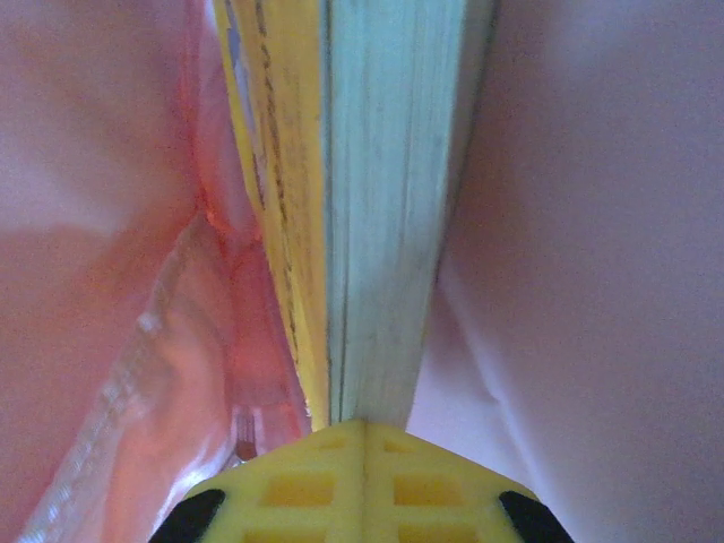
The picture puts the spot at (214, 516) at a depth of 2.3 inches.
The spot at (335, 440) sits 2.9 inches from the camera.
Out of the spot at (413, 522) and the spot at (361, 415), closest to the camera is the spot at (413, 522).
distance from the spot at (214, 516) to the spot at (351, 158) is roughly 2.1 inches
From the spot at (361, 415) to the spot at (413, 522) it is 1.2 inches.
